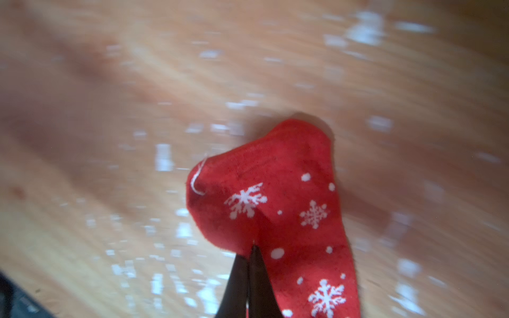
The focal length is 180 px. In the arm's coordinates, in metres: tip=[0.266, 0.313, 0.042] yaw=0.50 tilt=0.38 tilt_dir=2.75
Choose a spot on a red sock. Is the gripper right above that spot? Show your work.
Red sock: at (262, 194)
Where the gripper would land: (259, 229)
Offset right in the picture ≈ 0.005 m
Offset up in the picture ≈ 0.032 m
Picture right, in the arm's axes = (cos(yaw), sin(yaw)) = (cos(0.50), sin(0.50)) = (0.878, 0.479)
Picture up, in the arm's axes = (-sin(yaw), cos(yaw)) = (-0.479, 0.878)
Move = offset right × picture right + offset up × picture up = 0.005 × (0.878, 0.479) + 0.032 × (-0.479, 0.878) = (-0.011, 0.030) m
Goal = tip + move = (0.266, 0.313) + (-0.011, 0.030) = (0.255, 0.343) m
Length of the move = √((-0.011)² + 0.030²) = 0.032 m
Lined up (within 0.02 m)? 0.032 ≥ 0.02, so no
